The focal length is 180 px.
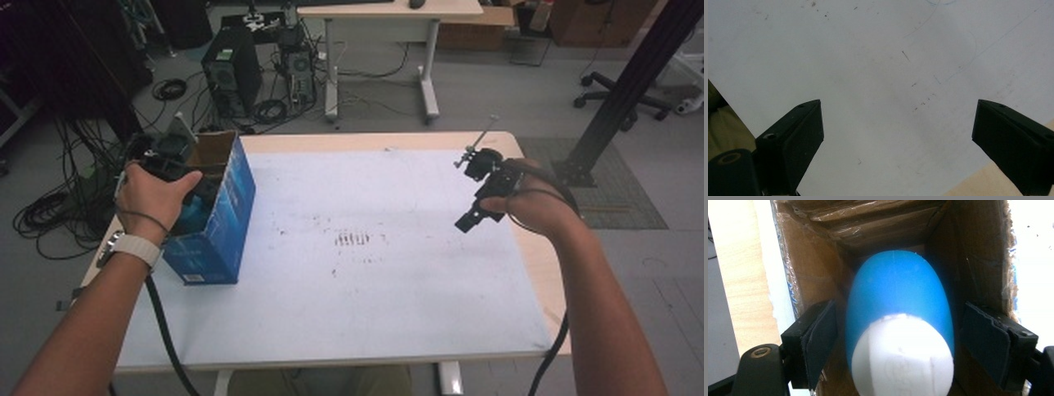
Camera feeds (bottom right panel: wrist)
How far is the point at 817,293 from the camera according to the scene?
0.303 feet

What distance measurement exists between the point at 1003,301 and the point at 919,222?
9.9 centimetres

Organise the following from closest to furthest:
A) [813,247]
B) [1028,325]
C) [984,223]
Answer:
[984,223] → [813,247] → [1028,325]

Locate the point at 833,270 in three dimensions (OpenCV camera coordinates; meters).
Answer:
(-0.036, -0.021, 0.136)

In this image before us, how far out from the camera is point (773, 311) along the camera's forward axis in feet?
0.883

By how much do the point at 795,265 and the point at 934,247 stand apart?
0.138m

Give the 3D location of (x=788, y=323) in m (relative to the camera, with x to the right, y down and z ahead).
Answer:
(-0.138, 0.038, 0.263)

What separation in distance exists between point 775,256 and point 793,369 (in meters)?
0.249

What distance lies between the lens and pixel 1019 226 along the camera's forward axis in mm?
236

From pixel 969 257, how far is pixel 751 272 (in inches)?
12.06

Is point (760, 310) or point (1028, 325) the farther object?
point (760, 310)

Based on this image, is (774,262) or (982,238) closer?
(982,238)

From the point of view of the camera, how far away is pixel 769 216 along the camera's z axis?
10.24 inches

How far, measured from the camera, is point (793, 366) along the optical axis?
6.5 centimetres

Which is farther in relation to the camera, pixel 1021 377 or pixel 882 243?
pixel 882 243

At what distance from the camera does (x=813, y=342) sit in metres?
0.069

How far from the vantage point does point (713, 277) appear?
97.6cm

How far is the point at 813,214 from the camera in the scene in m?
0.109

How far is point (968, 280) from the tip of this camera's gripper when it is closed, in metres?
0.051

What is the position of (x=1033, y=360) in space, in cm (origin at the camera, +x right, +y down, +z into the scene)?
(5.4, 2.2, 6.2)

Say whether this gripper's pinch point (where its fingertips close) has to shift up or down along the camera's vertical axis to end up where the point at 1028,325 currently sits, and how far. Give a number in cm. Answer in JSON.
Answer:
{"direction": "down", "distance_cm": 2.9}

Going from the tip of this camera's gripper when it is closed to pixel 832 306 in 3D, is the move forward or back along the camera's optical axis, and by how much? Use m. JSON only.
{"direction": "back", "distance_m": 0.026}

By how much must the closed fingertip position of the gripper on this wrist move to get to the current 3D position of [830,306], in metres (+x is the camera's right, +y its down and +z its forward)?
(-0.034, -0.003, -0.028)

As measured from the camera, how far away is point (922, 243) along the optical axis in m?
0.209

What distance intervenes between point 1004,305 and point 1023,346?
21mm

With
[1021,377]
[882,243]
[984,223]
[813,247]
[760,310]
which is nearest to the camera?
[1021,377]

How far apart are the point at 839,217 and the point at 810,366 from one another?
0.318 ft
